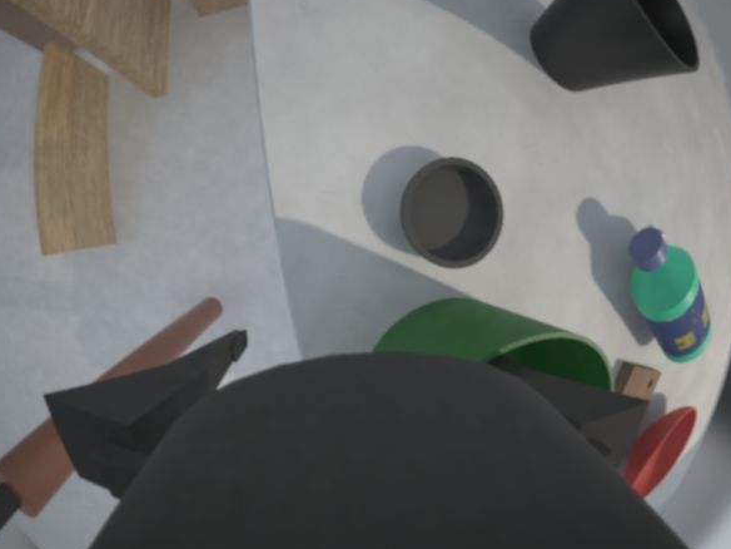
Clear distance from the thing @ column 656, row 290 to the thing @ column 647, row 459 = 9.1 cm
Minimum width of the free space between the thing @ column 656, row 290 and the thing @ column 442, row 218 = 11.7 cm
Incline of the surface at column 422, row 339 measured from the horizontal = 85 deg
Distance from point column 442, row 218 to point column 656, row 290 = 17.5 cm
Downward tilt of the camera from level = 77 deg
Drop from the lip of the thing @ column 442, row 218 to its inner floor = 1.1 cm
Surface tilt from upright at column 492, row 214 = 10 deg
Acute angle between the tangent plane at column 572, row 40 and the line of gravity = 8 deg
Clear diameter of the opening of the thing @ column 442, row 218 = 5.0 cm
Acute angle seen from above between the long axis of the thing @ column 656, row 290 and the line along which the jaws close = 33 deg
